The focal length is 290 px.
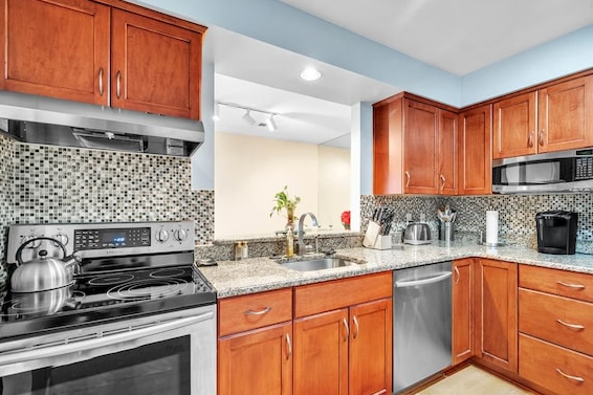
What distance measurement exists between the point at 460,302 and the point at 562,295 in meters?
0.60

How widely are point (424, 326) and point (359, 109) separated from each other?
1.81 metres

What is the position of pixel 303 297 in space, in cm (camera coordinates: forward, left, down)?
(151, -4, 51)

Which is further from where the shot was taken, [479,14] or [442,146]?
[442,146]

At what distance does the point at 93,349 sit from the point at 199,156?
3.83 feet

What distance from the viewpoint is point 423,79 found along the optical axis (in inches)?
96.8

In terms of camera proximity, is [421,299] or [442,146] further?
[442,146]

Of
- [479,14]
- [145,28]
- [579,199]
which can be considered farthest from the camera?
[579,199]

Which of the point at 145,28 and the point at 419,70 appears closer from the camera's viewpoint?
the point at 145,28

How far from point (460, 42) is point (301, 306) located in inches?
85.3

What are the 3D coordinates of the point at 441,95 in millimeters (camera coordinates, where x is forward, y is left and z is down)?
(2586, -1276, -891)

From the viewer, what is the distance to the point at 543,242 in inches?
88.0

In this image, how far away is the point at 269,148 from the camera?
5485 millimetres

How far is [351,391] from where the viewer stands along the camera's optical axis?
5.49ft

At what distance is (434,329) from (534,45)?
2.23 m

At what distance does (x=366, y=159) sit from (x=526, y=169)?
4.03ft

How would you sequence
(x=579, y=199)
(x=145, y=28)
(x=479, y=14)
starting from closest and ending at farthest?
(x=145, y=28) < (x=479, y=14) < (x=579, y=199)

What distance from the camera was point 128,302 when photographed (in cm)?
109

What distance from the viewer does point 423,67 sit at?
2.46 metres

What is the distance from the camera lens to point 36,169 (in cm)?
148

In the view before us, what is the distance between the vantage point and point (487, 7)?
1772mm

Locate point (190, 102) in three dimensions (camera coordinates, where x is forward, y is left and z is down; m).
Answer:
(1.51, 0.54, -0.48)

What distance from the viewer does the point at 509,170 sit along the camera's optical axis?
239cm
